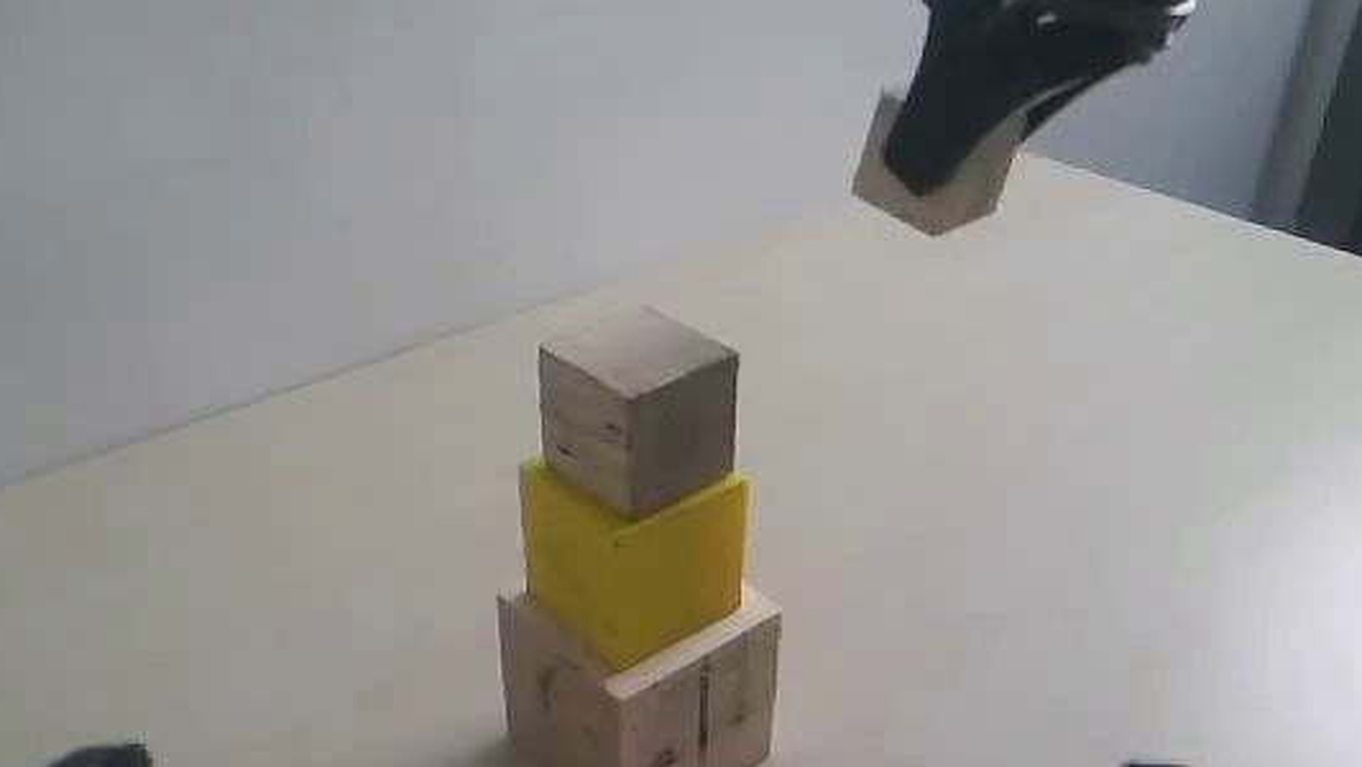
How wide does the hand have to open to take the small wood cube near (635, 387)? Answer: approximately 2.6 in
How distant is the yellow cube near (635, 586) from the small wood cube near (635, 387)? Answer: approximately 2.9 in
